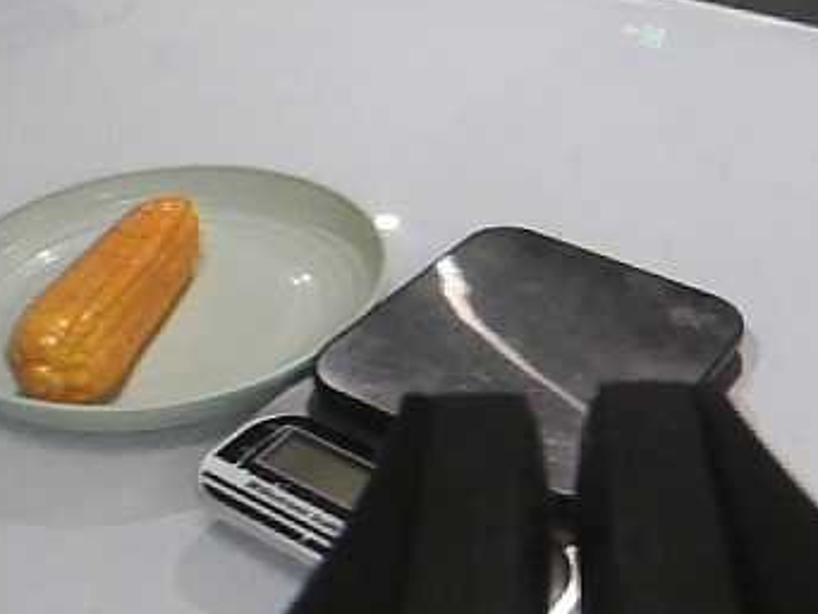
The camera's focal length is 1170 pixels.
Question: Measure the corn at (94, 318) to the plate at (290, 263), straight line. A rough figure will do.
Answer: It comes to 0.12 m.

Question: I'm trying to tell which is farther from the camera, the plate or the corn.
Answer: Looks like the plate.

Question: Before I pick it up, is the corn wider than 0.031 m? (Y/N)
Answer: Y

